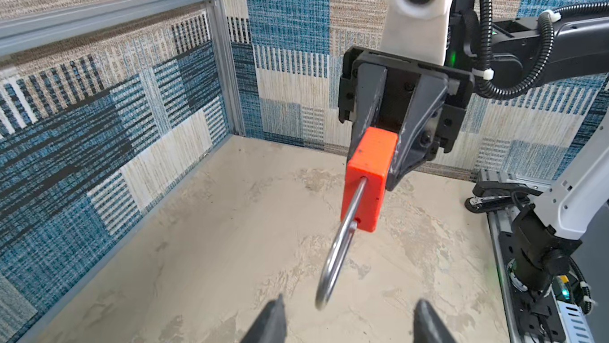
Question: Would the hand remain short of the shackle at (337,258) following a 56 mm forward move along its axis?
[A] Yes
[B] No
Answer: B

